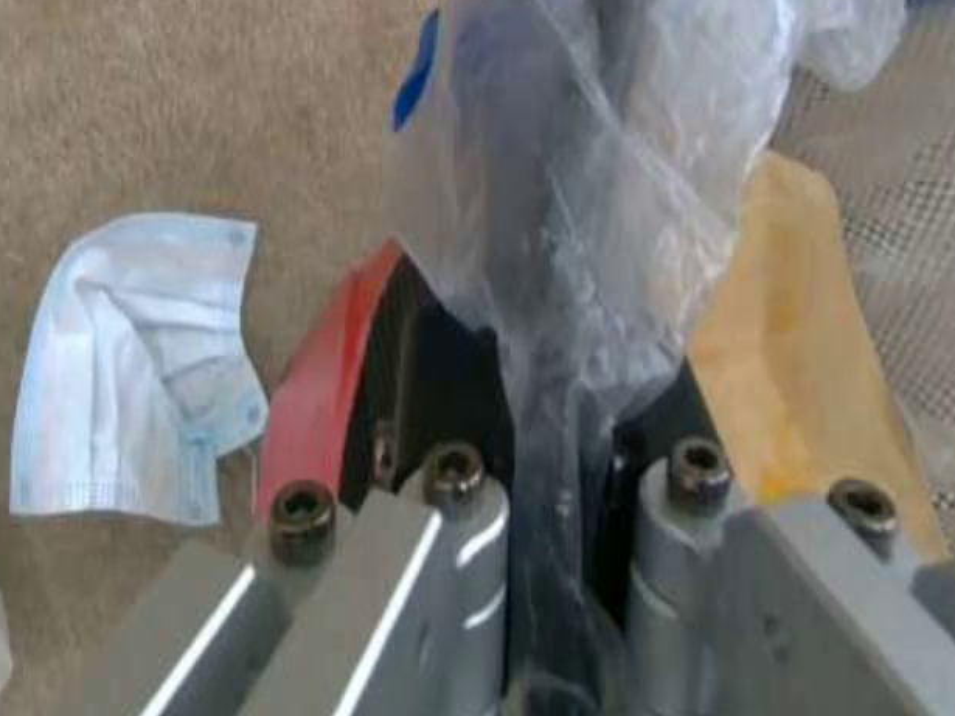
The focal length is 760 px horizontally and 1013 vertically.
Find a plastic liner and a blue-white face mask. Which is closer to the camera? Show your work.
Plastic liner: at (635, 39), depth ≈ 9.8 cm
Blue-white face mask: at (143, 389), depth ≈ 34.9 cm
Comparison: 9.8 < 34.9
Answer: plastic liner
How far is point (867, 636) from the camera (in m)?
0.069
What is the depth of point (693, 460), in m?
0.098
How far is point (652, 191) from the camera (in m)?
0.101
